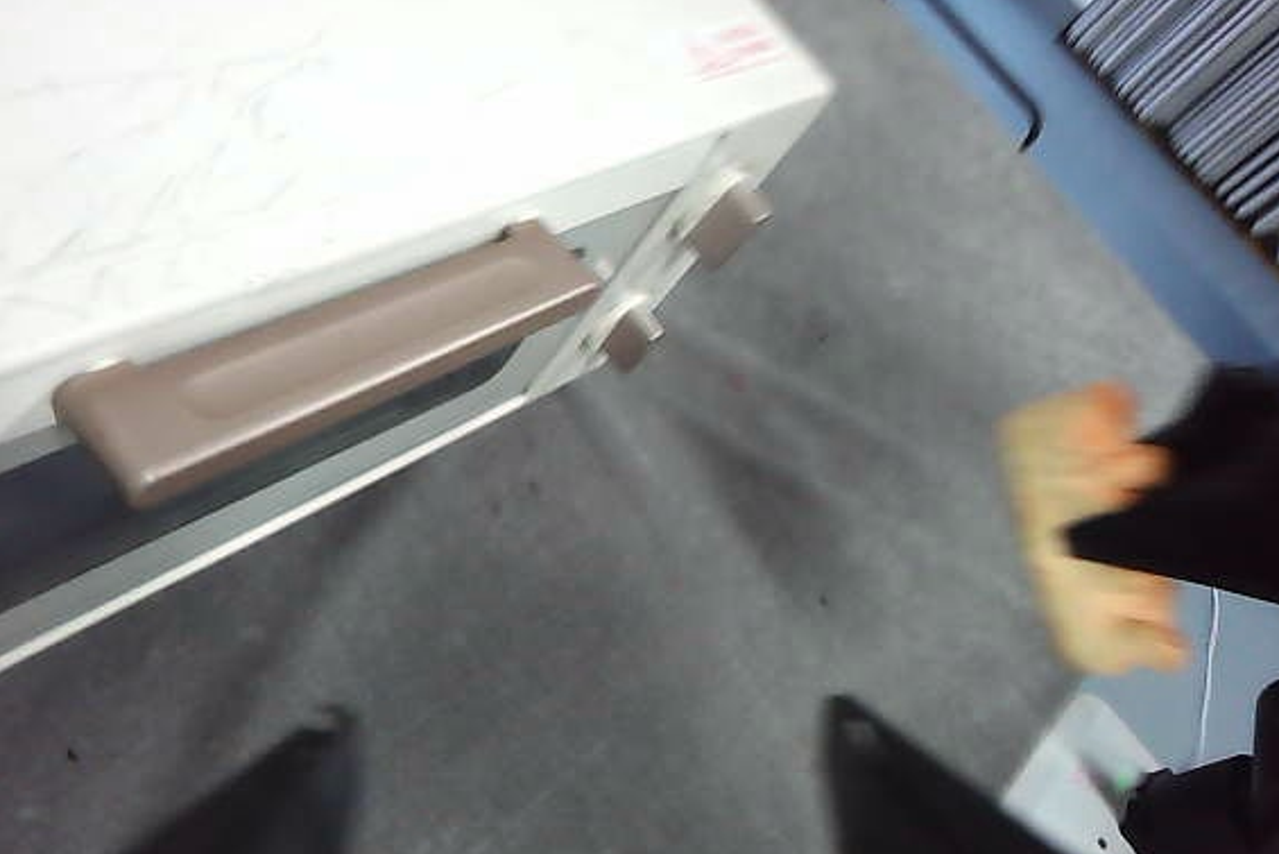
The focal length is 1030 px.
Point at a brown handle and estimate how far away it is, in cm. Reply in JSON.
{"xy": [170, 424], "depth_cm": 20.3}
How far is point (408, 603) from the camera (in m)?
0.42
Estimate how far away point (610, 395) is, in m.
0.53
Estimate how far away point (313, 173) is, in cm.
23.4
